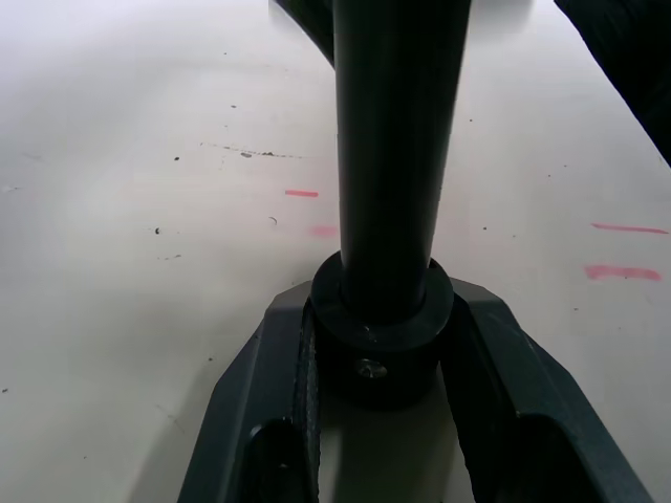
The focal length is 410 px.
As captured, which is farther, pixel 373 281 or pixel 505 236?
pixel 505 236

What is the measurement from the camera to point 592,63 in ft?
0.70

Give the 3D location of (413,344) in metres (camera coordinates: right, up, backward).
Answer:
(0.013, -0.016, -0.071)

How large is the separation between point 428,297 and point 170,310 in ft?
0.21

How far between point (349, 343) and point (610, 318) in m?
0.07

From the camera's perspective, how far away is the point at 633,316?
0.343 feet

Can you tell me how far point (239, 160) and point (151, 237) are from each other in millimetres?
43

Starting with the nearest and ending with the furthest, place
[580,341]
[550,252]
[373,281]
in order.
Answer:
1. [373,281]
2. [580,341]
3. [550,252]

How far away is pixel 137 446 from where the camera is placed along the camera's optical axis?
82 millimetres

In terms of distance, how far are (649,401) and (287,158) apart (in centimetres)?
12.3

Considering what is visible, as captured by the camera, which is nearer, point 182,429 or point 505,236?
point 182,429

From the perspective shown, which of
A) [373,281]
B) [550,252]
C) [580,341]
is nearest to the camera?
[373,281]

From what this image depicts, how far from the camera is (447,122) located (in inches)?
2.26

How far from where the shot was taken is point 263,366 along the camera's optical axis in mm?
64

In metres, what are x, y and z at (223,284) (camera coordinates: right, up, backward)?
(-0.030, -0.009, -0.109)

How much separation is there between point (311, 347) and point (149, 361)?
4.5 cm

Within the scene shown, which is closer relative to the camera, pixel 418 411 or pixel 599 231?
pixel 418 411

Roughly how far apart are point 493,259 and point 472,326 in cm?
5.1

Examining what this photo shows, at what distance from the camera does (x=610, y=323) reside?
103 mm

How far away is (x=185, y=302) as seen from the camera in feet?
0.34

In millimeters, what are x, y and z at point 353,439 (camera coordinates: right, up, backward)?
(3, -38, -83)

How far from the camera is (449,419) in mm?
85

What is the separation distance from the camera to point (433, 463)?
0.08 m
